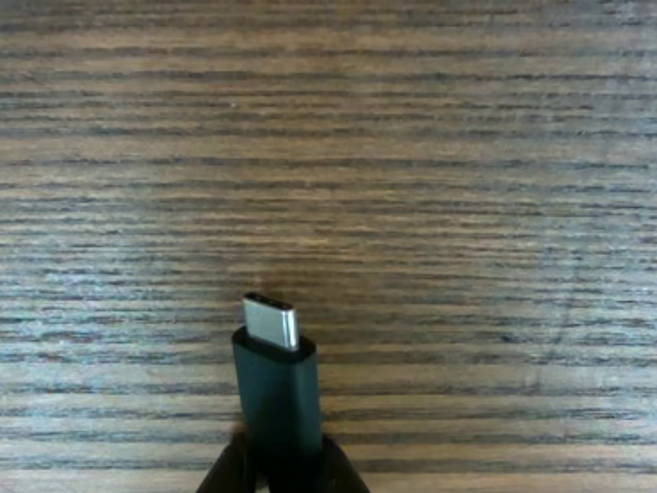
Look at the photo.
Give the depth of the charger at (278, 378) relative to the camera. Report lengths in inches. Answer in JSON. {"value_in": 3.2}
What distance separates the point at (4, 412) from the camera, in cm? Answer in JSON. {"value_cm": 8.9}
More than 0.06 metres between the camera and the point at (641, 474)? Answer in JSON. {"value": true}
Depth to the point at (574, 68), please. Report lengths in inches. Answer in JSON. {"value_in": 2.8}
